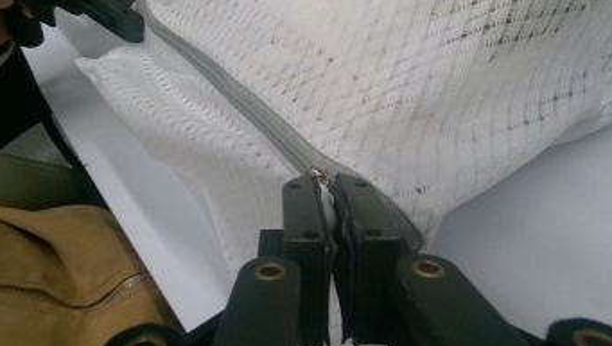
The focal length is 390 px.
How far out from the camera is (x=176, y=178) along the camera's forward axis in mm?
260

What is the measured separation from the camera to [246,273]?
0.07 meters

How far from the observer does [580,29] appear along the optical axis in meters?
0.15

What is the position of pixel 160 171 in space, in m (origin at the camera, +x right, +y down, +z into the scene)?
(-0.102, -0.001, 0.270)

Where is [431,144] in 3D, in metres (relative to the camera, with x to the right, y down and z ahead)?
(0.047, -0.011, 0.150)

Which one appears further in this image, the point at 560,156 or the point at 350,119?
the point at 560,156

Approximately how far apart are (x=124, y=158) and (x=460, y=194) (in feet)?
0.78

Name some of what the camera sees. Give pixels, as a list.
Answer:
- zipper (234, 94)

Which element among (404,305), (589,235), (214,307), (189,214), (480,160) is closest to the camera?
(404,305)

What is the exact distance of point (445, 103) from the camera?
14.7 centimetres

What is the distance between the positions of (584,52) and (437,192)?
0.08 m

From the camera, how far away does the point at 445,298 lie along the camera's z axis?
0.06 m

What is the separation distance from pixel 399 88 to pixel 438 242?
3.21 inches

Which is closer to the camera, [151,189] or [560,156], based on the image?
[560,156]

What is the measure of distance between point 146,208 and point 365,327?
0.21m

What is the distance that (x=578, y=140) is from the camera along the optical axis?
0.659ft

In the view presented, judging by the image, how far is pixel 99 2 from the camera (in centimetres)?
25.3

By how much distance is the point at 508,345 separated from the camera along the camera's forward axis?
51 mm
